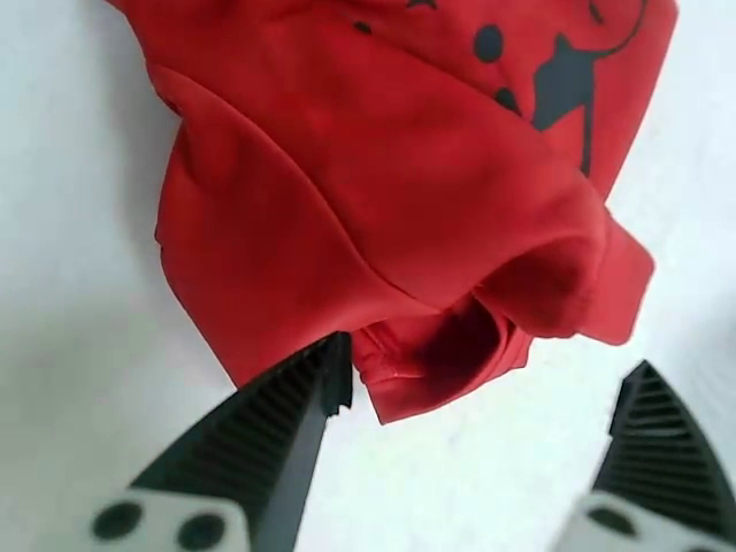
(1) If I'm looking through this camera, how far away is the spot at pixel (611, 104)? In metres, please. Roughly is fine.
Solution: 0.18
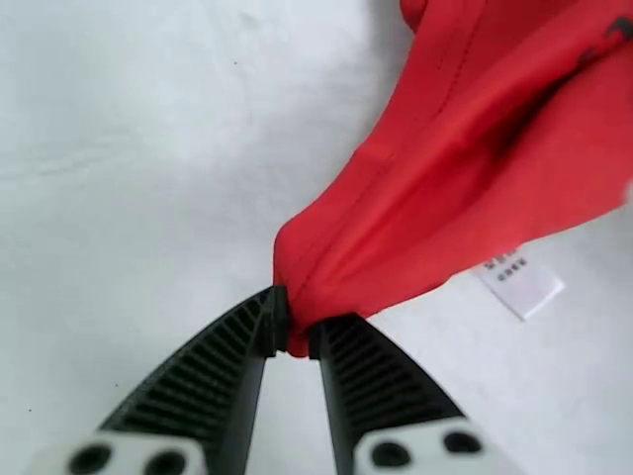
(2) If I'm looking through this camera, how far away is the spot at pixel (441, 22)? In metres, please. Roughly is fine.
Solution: 0.15
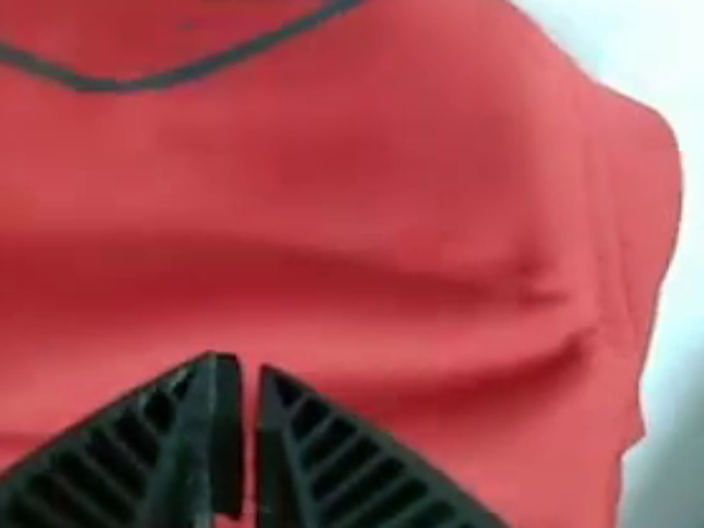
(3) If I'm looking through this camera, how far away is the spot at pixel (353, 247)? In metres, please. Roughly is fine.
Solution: 0.21
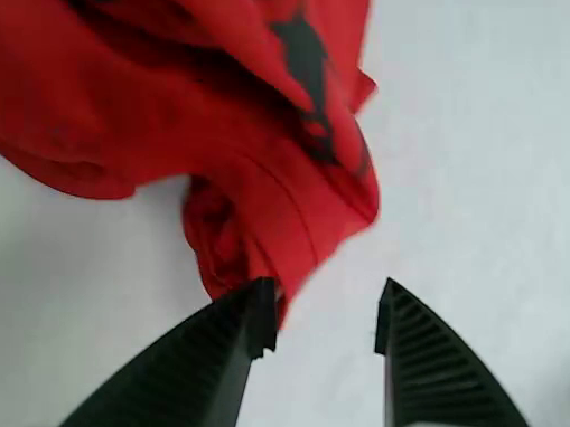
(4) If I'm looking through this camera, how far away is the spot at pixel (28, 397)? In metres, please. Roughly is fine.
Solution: 0.21
